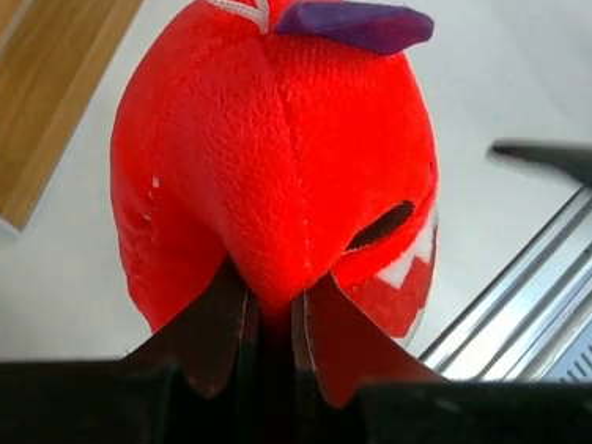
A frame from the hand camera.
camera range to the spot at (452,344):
55.0cm
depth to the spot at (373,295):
15.2cm
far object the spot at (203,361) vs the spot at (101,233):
the spot at (101,233)
